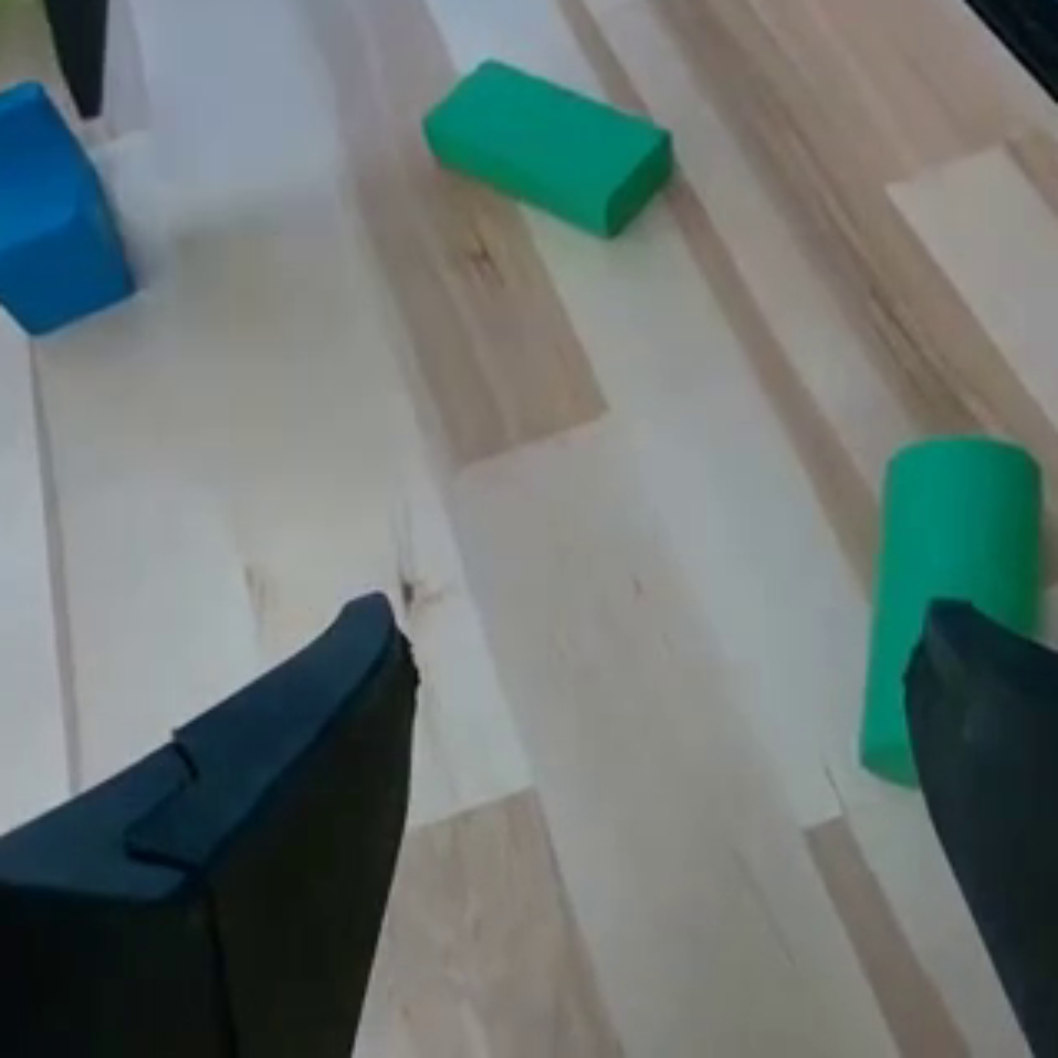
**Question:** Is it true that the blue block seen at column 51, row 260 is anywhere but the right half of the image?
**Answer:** yes

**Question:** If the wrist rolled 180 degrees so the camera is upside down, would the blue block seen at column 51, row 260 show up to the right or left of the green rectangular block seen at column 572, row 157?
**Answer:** right

